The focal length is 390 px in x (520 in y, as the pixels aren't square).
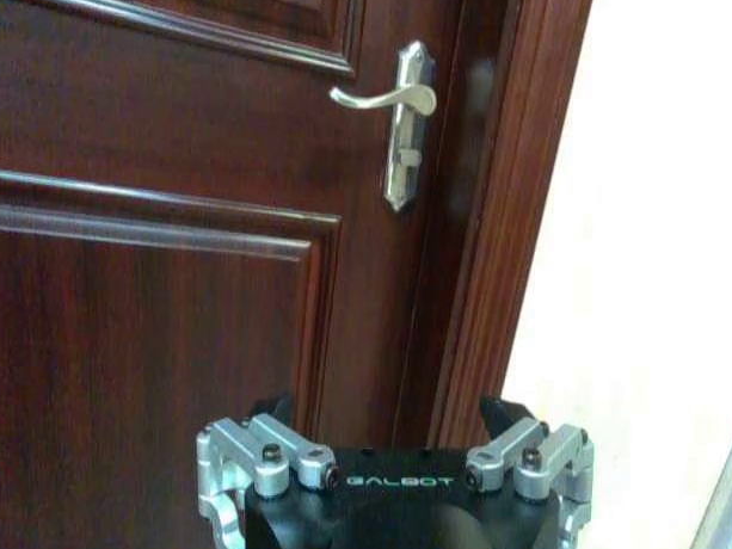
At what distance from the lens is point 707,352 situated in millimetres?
590

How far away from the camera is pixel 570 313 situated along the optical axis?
504 millimetres

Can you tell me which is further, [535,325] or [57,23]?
[535,325]

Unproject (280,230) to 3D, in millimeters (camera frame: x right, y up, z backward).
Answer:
(-107, 41, -487)

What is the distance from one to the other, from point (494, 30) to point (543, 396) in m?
0.358

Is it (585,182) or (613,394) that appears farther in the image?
(613,394)

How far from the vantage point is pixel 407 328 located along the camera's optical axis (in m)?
0.562

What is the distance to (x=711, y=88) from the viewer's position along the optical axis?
46.7 centimetres

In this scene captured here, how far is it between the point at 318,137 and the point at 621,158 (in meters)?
0.363

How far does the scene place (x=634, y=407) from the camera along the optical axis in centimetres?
58.2

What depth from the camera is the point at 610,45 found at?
0.421 meters

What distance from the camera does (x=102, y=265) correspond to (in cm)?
44.9

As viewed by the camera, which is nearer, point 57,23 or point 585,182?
point 57,23

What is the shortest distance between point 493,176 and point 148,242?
0.394 metres

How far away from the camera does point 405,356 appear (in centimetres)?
56.8

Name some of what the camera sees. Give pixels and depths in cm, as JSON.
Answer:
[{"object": "silver door handle", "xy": [401, 116], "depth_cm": 46.7}]

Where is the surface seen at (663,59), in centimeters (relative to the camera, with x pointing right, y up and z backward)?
(33.8, 18.4, -44.0)

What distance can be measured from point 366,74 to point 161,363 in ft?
1.218
